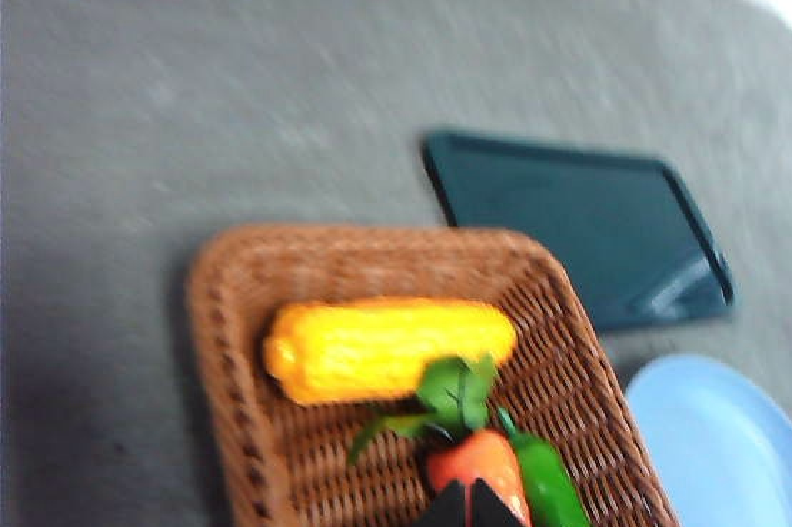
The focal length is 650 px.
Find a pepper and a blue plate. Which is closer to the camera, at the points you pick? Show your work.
Pepper: pixel (558, 514), depth ~ 30.6 cm
Blue plate: pixel (741, 476), depth ~ 45.7 cm
Depths: 30.6 < 45.7
Closer: pepper
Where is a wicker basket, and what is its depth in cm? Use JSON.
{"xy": [312, 514], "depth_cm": 28.2}
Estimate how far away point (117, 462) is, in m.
0.263
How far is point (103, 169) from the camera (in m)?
0.319
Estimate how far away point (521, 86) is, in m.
0.544
